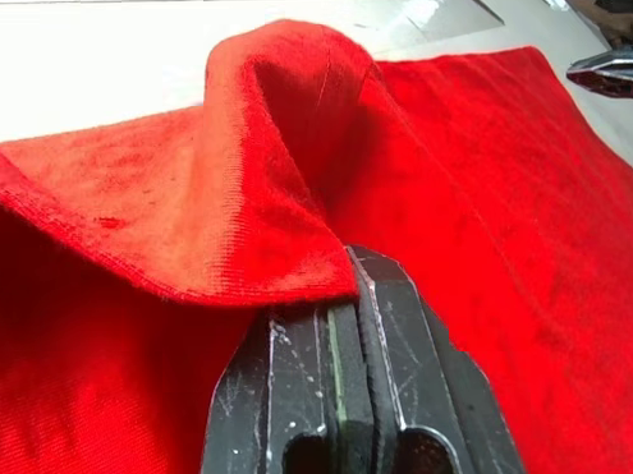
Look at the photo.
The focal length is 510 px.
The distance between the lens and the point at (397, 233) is 0.14 m.
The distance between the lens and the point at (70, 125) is 0.12 m.
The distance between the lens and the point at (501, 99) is 0.26 m.
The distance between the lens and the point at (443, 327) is 0.07 m.
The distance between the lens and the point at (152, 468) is 0.08 m.
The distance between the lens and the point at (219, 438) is 0.06 m.
